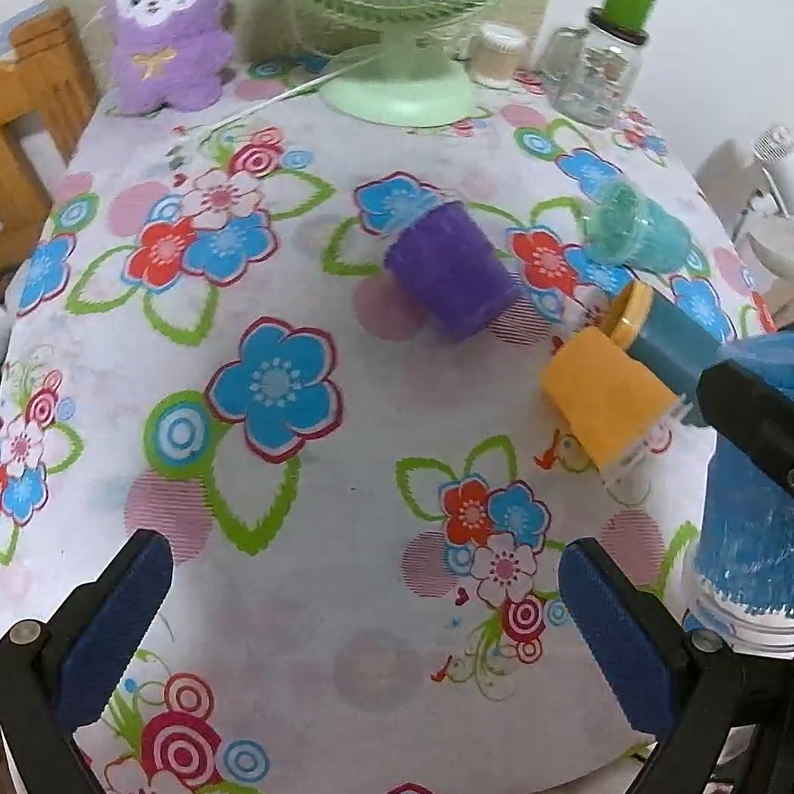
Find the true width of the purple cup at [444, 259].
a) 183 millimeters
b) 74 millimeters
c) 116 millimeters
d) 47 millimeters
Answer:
b
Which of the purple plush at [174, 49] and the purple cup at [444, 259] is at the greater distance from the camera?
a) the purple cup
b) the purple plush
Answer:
b
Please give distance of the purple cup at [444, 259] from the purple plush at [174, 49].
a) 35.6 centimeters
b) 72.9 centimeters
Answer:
a
